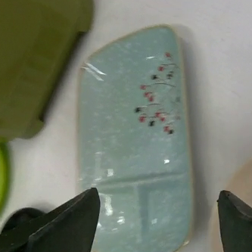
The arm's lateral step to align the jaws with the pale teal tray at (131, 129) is 1.3 inches left.
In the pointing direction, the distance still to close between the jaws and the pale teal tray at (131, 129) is 5.4 inches.
